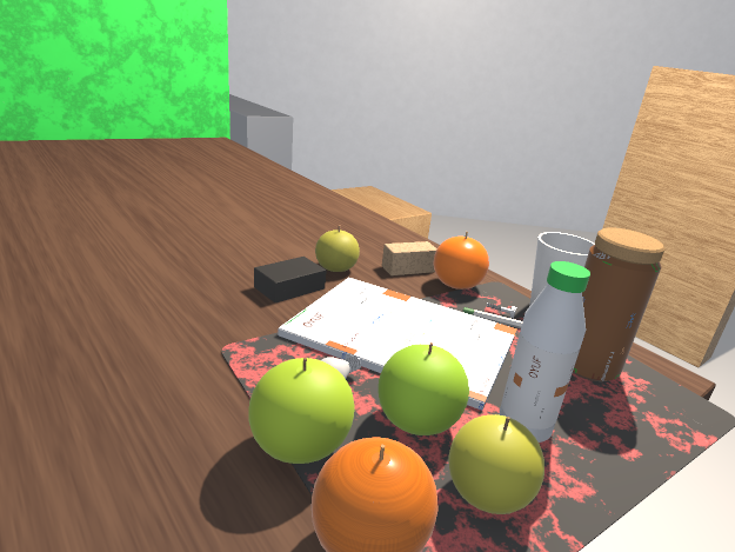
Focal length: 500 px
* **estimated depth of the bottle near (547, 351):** 38 cm
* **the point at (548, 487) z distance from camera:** 37 cm
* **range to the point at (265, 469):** 37 cm
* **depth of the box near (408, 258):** 69 cm
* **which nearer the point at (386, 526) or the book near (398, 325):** The point at (386, 526)
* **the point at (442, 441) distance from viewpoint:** 41 cm
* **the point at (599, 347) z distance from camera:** 48 cm
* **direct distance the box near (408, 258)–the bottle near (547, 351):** 34 cm
